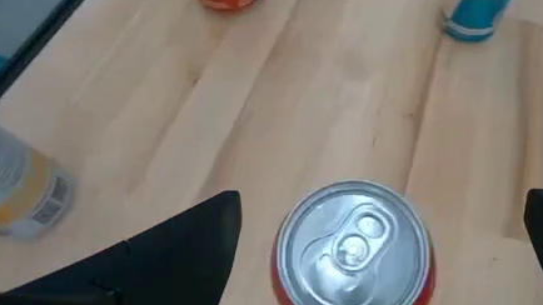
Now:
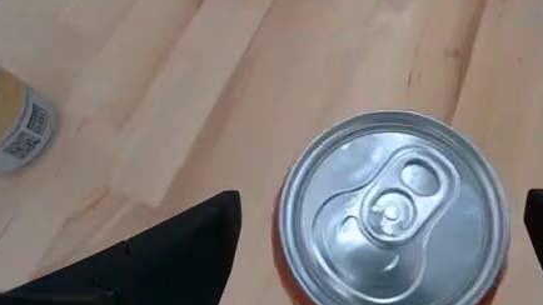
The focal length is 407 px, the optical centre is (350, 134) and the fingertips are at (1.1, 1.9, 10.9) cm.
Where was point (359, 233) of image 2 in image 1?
[331, 265]
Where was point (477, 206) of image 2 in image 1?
[410, 243]
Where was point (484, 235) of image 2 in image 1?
[416, 262]
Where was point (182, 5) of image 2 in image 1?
[179, 85]
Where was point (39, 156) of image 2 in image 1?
[59, 221]
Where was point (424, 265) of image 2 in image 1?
[376, 284]
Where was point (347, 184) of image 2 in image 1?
[322, 232]
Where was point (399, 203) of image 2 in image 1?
[357, 243]
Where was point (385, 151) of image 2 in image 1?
[347, 208]
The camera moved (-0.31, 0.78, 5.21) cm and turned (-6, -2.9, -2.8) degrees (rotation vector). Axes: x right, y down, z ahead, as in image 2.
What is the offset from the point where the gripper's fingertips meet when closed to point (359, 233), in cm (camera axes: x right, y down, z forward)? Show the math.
In image 1: (331, 265)
Lens distortion: small
Corrected for the turn = (331, 265) rotated by (6, 2.9, 2.8) degrees = (347, 219)
Shift in y = 219 − 233 = -14 px
Pixels from centre = 219 − 134 = 85 px
Depth = (focal length × move down − pixels from centre × move ahead) ÷ shift = (407 × 0.78 − 85 × 5.21) ÷ (-14) = (317.46 − 442.85) ÷ (-14) = -125.39 ÷ (-14) = 9.0 cm
Right of the camera = (x − centre x) × depth ÷ focal length = (359 − 350) × 9.0 ÷ 407 = 0.2 cm
Down from the camera = (y − centre y) × depth ÷ focal length = (233 − 134) × 9.0 ÷ 407 = 2.2 cm
From the fingertips = (right, down, depth) − fingertips = (0.2, 2.2, 9.0) − (1.1, 1.9, 10.9) = (-0.9, 0.3, -1.9) cm
Between the fingers? yes
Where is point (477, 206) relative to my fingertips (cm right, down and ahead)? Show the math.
In image 1: (410, 243)
Lens distortion: small
Corrected for the turn = (410, 243) rotated by (6, 2.9, 2.8) degrees = (425, 202)
Shift in x = 425 − 477 = -52 px
Pixels from centre = 425 − 350 = 75 px
Depth = (focal length × move right − pixels from centre × move ahead) ÷ shift = (407 × (-0.31) − 75 × 5.21) ÷ (-52) = (-126.17 − 390.75) ÷ (-52) = -516.92 ÷ (-52) = 9.9 cm
Right of the camera = (x − centre x) × depth ÷ focal length = (477 − 350) × 9.9 ÷ 407 = 3.1 cm
Down from the camera = (y − centre y) × depth ÷ focal length = (206 − 134) × 9.9 ÷ 407 = 1.8 cm
From the fingertips = (right, down, depth) − fingertips = (3.1, 1.8, 9.9) − (1.1, 1.9, 10.9) = (2.0, -0.1, -1.0) cm
Between the fingers? maybe
